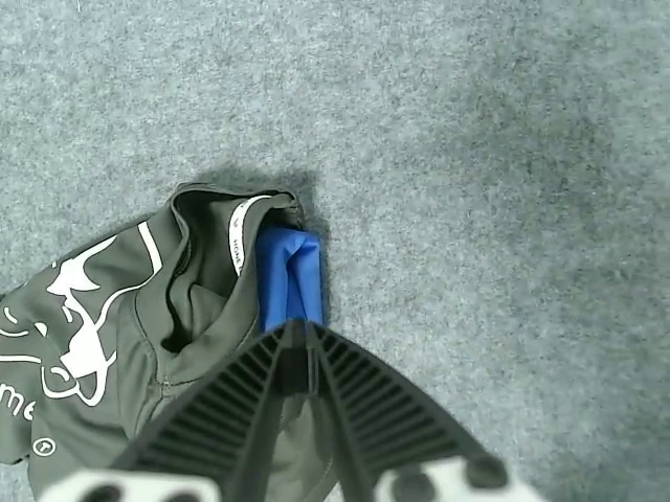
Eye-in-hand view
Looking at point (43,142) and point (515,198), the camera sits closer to point (515,198).
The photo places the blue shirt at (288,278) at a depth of 26 centimeters.
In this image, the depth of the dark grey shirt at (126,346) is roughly 24 centimeters.
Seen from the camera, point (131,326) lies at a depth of 23 centimeters.
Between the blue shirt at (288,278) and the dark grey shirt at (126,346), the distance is 9 centimeters.
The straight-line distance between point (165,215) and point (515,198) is 20 centimeters.
